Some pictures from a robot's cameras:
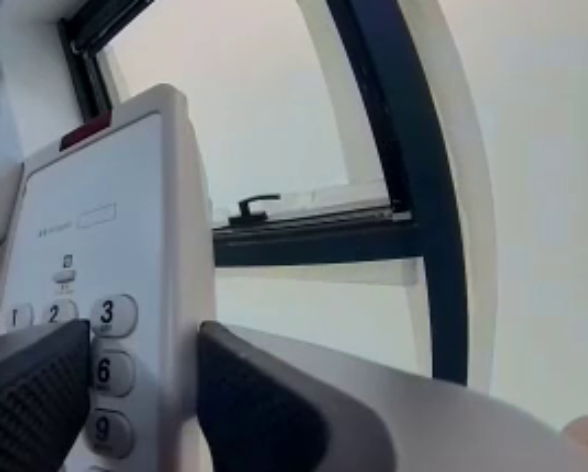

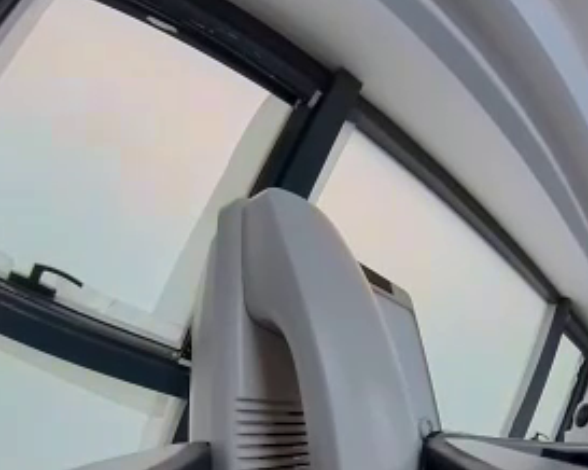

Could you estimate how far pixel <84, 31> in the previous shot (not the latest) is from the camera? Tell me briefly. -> I'd estimate 79.2 centimeters.
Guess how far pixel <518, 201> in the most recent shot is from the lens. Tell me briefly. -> The camera is 98.3 centimeters from pixel <518, 201> in the most recent shot.
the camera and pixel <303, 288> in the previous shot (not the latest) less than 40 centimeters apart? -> no
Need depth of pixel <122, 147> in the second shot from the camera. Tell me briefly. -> Around 73.5 centimeters.
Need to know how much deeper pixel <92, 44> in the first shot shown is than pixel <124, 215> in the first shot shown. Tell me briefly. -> by 70.5 centimeters
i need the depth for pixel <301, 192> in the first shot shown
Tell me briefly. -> 84.3 centimeters from the camera.
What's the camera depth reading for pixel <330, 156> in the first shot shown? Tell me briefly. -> Looks like 78.2 centimeters.
